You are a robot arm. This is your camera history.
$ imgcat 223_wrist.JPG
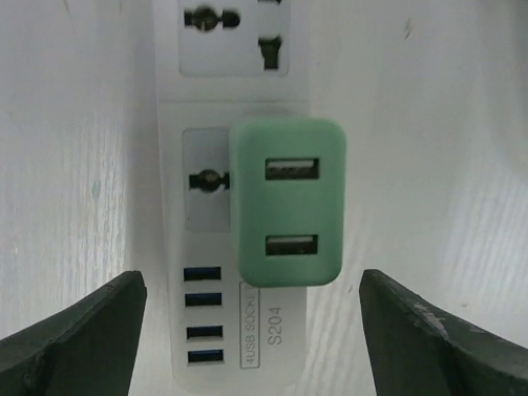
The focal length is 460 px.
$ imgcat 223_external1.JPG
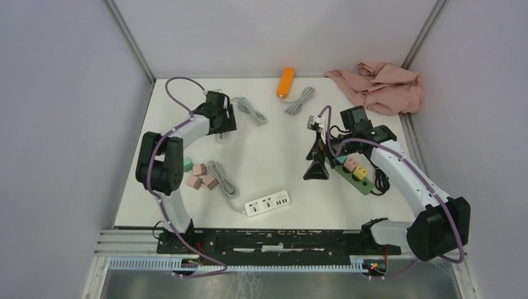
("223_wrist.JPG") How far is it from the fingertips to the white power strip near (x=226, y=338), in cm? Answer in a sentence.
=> The white power strip near (x=226, y=338) sits 2.7 cm from the gripper's fingertips.
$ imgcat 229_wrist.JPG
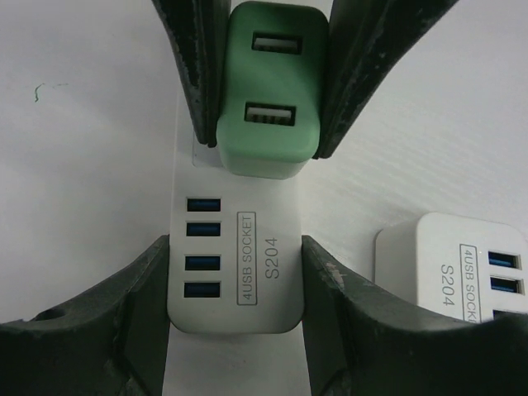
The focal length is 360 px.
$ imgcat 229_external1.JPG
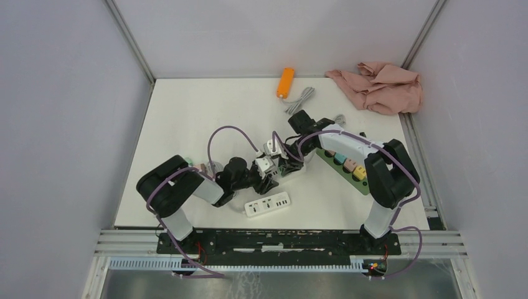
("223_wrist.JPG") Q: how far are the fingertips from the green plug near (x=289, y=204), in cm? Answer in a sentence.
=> Distance from the claw tips to the green plug near (x=289, y=204) is estimated at 5.1 cm.
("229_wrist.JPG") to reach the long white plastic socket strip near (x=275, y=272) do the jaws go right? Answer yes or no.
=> yes
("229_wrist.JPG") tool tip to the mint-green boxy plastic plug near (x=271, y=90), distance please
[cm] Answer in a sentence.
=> The gap between the jaw tips and the mint-green boxy plastic plug near (x=271, y=90) is about 7.8 cm.
